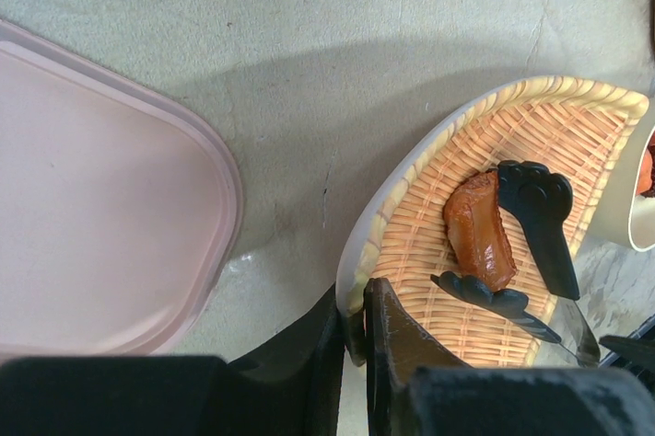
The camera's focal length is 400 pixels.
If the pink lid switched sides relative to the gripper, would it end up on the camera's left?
No

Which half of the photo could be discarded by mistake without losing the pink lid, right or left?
Right

